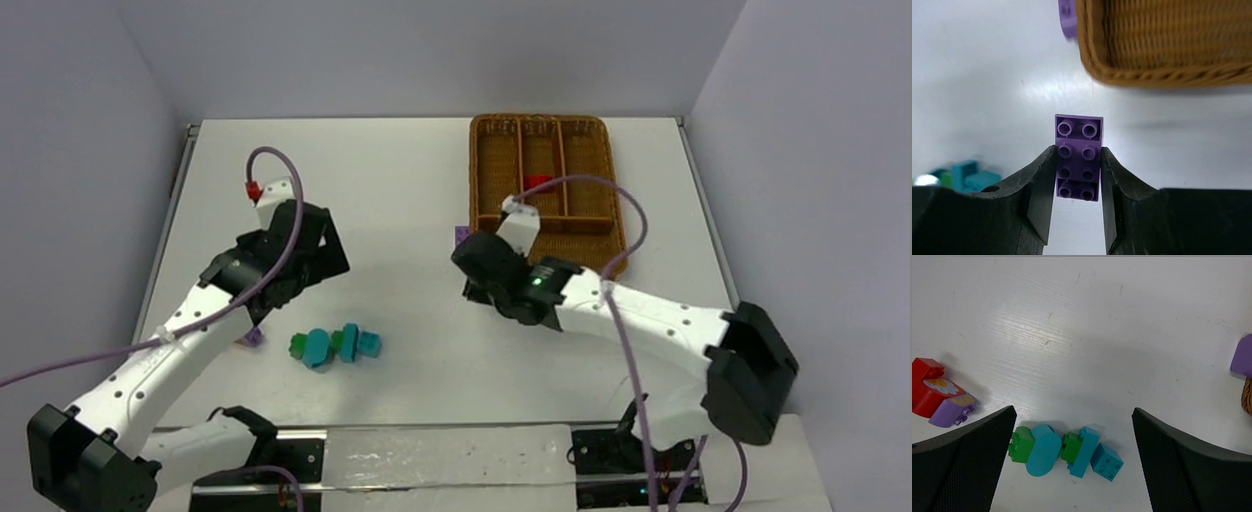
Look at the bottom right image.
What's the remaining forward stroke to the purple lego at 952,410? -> I'd say 0.046 m.
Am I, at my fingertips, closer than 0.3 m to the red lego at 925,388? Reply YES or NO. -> YES
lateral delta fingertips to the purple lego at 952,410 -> Close to 0.143 m left.
